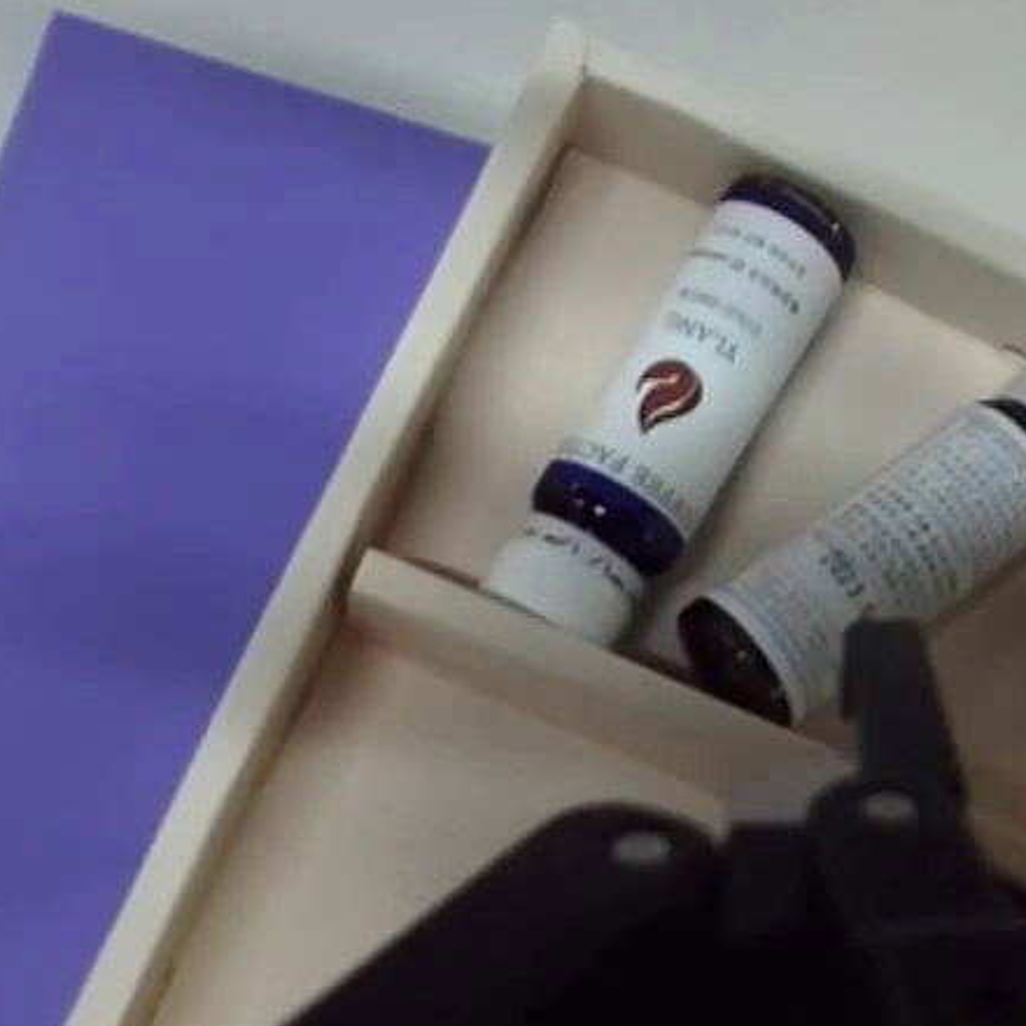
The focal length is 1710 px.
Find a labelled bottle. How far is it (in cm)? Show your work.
Pixel: (633, 476)
Endpoints: (547, 619), (809, 191)
Apparent size = sqrt((809 - 547)^2 + (619 - 191)^2) = 502 px
Real size: about 7.8 cm
Distance = focal length * real size / apparent size = 1710 * 7.8 / 502 = 26.6 cm
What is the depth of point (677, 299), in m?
0.260
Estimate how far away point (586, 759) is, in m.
0.259
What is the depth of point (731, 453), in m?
0.260
